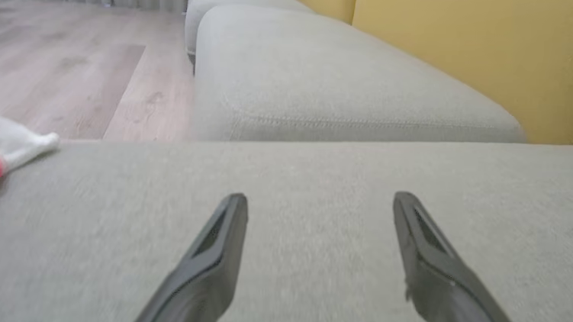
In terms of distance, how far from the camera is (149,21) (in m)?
2.701

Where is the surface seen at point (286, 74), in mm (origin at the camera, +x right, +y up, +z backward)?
(1, 143, -624)

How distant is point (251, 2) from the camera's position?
1.576 meters

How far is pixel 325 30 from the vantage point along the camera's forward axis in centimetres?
106.1

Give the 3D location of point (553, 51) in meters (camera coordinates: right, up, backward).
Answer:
(0.489, 0.202, -0.644)

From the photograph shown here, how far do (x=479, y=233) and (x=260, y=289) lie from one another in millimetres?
149

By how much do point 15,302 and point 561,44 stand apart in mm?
814

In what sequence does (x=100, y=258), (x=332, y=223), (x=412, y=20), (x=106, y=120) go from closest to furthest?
(x=100, y=258), (x=332, y=223), (x=412, y=20), (x=106, y=120)

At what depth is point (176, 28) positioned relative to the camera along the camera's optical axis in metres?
2.625

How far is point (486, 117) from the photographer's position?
0.634 m

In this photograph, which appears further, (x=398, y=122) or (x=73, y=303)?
(x=398, y=122)

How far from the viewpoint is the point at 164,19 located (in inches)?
113.39

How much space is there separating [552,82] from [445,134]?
0.250 metres

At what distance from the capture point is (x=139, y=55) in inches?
76.03

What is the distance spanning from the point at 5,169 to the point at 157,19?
289.3cm

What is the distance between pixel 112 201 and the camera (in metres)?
0.234

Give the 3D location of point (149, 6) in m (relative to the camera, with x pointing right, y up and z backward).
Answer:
(-1.127, 1.277, -3.206)

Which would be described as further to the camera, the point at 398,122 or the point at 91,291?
the point at 398,122

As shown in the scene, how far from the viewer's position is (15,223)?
209 millimetres

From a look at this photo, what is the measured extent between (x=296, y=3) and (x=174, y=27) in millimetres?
1194

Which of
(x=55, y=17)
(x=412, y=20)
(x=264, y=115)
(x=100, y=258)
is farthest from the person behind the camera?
(x=55, y=17)

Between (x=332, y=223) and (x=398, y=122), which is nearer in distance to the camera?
(x=332, y=223)

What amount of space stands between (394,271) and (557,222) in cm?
15.1
